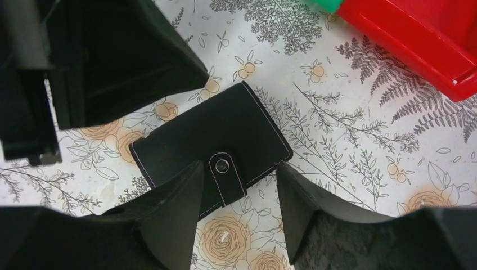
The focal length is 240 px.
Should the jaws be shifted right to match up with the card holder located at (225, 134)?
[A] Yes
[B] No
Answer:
[B] No
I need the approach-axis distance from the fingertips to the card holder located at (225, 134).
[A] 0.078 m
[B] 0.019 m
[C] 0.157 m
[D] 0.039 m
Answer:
[D] 0.039 m
